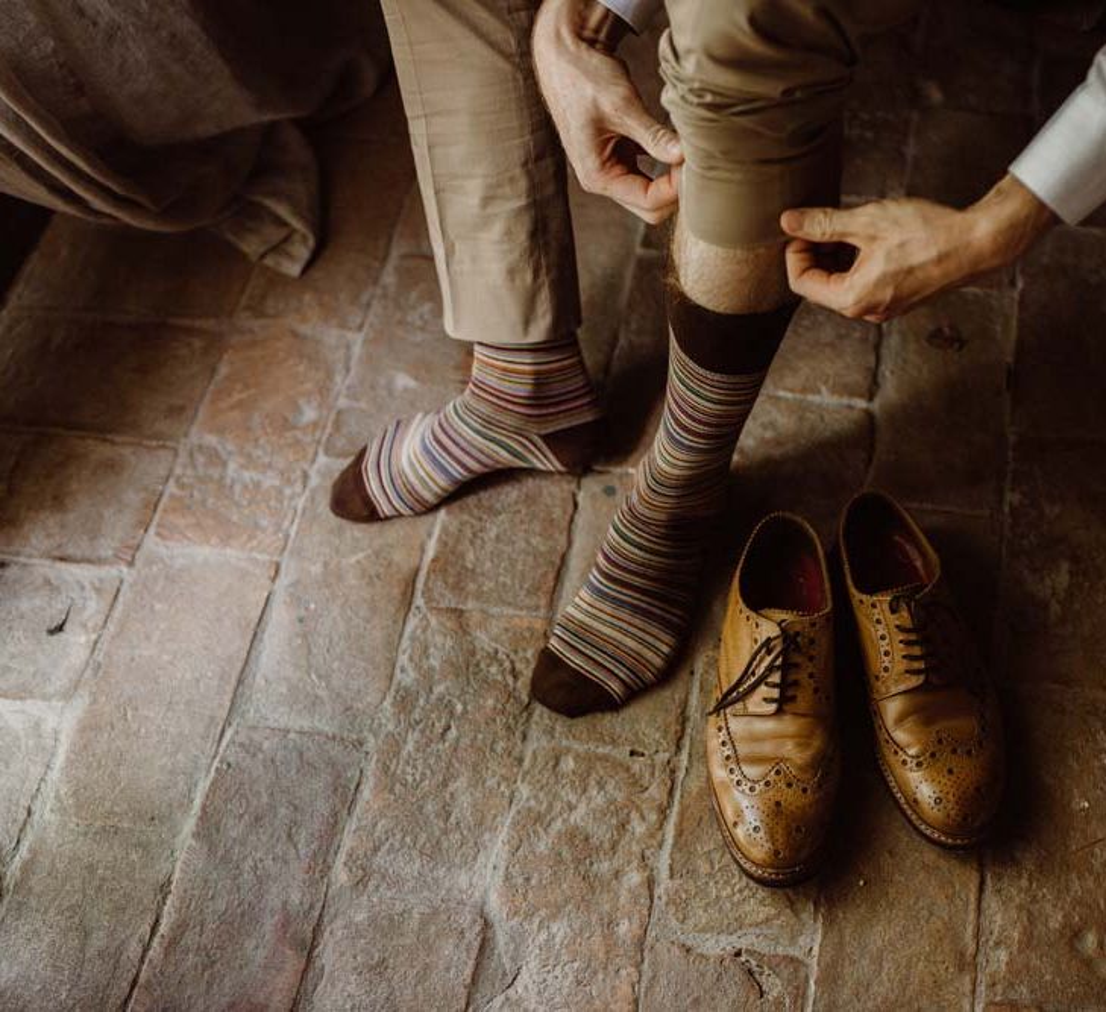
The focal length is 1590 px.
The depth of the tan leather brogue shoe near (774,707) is 1.088 m.
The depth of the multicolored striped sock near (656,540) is 1.163 m.
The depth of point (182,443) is 1.329 m.
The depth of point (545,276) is 1.142 m.
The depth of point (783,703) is 1.092 m.
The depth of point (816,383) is 1.315 m.
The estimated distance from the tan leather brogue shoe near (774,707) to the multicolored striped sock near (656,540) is 0.156 m.
